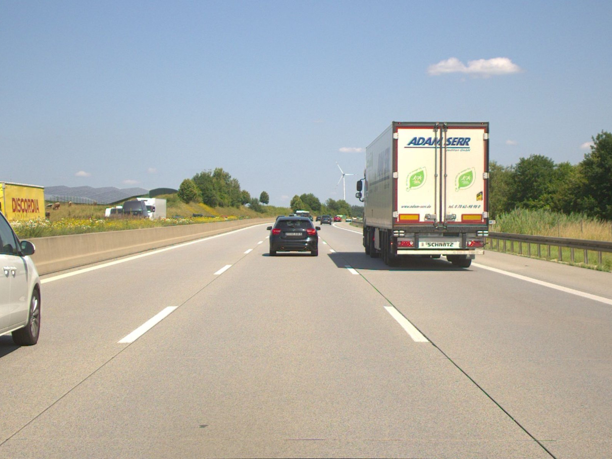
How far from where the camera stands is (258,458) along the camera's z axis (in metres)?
8.06

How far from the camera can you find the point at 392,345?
49.0 feet

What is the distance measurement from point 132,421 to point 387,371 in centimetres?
374

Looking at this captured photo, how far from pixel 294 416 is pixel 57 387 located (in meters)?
2.48

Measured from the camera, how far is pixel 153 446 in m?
8.43

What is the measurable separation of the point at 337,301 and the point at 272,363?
9166 mm

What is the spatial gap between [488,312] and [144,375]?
8.95m

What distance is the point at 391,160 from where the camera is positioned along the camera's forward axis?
40871mm

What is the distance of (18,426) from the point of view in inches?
362

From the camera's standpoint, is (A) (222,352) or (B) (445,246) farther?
(B) (445,246)

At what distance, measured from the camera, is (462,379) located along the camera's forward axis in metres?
11.9

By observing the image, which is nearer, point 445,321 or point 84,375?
point 84,375

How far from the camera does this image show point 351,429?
902 cm

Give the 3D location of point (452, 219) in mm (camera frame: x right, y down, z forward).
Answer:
(3809, -260, 34080)

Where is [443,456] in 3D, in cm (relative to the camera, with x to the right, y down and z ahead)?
(85, 140, 812)

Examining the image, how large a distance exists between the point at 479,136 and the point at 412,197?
2.38 meters

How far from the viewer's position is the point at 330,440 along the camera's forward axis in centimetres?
880

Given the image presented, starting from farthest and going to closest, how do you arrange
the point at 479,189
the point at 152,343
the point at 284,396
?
1. the point at 479,189
2. the point at 152,343
3. the point at 284,396

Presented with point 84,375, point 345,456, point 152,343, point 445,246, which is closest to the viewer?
point 345,456

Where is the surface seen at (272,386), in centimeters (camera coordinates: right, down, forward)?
(-29, 134, 1127)

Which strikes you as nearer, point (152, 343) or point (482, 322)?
point (152, 343)

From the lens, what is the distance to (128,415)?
9817 millimetres

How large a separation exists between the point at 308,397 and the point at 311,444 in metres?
2.18
